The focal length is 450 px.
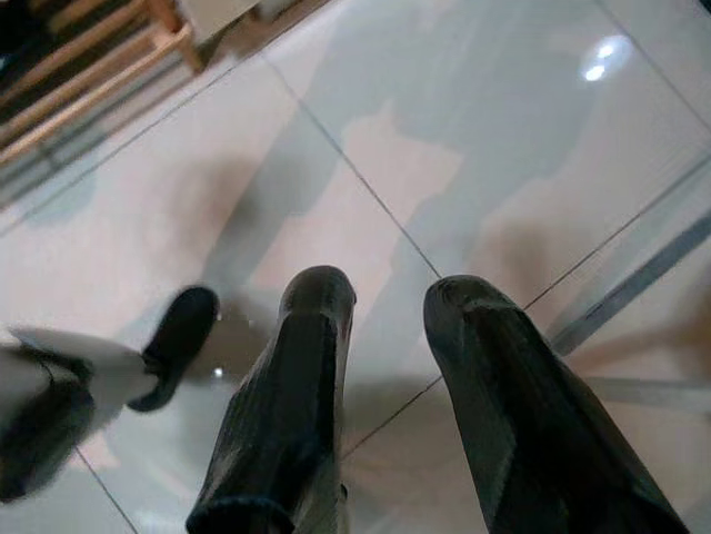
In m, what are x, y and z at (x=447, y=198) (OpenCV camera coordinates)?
(0.136, -0.093, 0.668)

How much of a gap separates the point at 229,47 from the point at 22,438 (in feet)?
1.889

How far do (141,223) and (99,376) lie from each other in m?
0.314

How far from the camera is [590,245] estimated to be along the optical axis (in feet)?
2.171

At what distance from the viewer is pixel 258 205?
661mm

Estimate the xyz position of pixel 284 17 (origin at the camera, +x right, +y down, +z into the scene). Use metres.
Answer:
(-0.106, -0.368, 0.677)

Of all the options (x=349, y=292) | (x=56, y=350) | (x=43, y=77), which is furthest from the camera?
(x=43, y=77)

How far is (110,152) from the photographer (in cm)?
65.9

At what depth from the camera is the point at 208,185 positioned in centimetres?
66.1

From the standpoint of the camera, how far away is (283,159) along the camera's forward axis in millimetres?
669

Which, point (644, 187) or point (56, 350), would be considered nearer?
point (56, 350)

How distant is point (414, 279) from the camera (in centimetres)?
65.4

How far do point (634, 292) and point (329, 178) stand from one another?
476 millimetres

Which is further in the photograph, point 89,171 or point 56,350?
point 89,171

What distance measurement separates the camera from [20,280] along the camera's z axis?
0.645m

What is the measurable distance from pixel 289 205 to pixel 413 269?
0.673 ft

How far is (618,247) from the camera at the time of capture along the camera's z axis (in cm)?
66.2

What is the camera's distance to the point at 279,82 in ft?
2.234

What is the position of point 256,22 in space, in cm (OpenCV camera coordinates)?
(-14.5, -34.9, 65.6)

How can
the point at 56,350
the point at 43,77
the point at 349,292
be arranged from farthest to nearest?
the point at 43,77, the point at 56,350, the point at 349,292

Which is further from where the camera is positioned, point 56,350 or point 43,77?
point 43,77

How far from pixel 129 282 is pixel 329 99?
398 mm

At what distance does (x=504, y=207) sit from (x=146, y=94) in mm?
553
